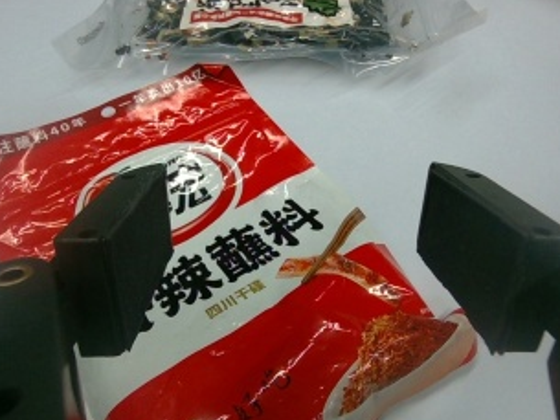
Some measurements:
- closer one (the surface at 208,77, the packet at 250,292): packet at 250,292
- the surface at 285,33 depth value (centimetres): 26.0
- point-to-point distance the packet at 250,292–the surface at 285,33 (centimetres): 17.8
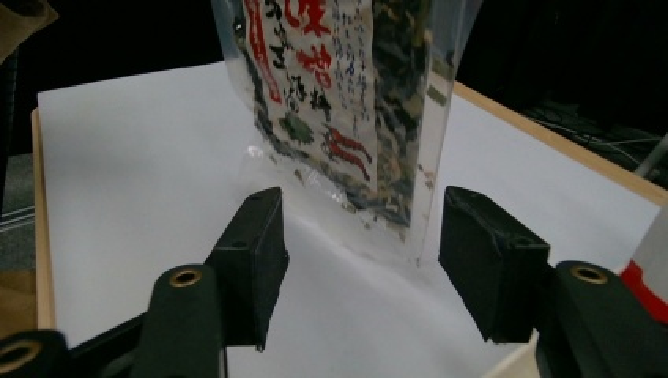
- closer one (the bag at 355,95, the surface at 112,287): bag at 355,95
- the surface at 429,118 depth value (centimetres): 16.1
- point-to-point distance the surface at 112,287–the bag at 355,95 (centimetres): 22.1
